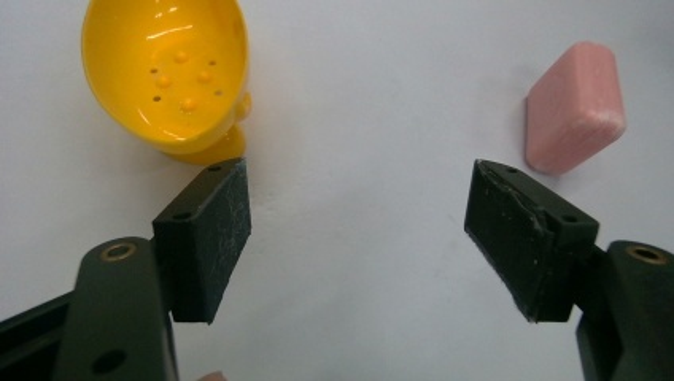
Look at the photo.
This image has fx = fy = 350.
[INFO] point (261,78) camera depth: 231 millimetres
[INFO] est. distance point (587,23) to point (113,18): 392 millimetres
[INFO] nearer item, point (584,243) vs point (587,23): point (584,243)
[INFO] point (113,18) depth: 174 millimetres
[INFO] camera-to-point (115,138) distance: 195 millimetres
